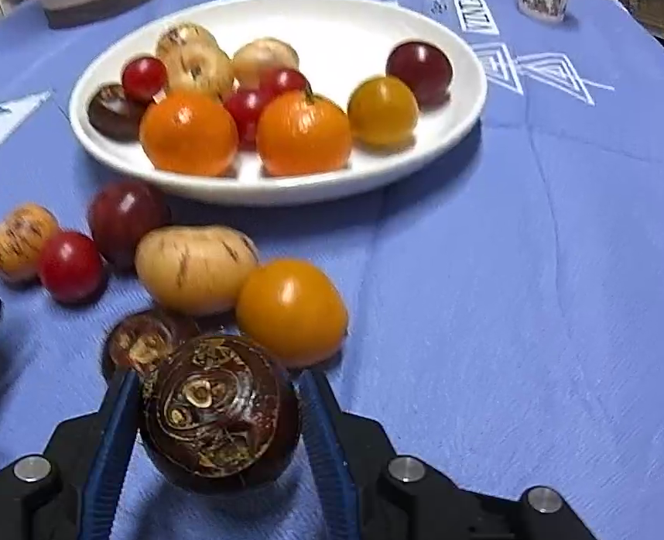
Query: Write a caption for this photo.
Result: A gripper reaches around a shiny dark brown object near a white plate of colourful fruits on a blue tablecloth.
Query: I want to know how far pixel column 511, row 1 is from the camera. Roughly is fine.
Result: 46 centimeters
Query: Identify whichever of pixel column 420, row 115 and the white plate at column 465, row 116 lies farther from the camera.
Result: pixel column 420, row 115
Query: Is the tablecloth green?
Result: No, the tablecloth is blue.
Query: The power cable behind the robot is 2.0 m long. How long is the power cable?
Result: 2.0 m
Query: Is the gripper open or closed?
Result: Partly open, around a dark brown object
Query: how far apart the white plate at column 465, row 116 and pixel column 7, row 190
Roughly is fine.
Result: 28 centimeters
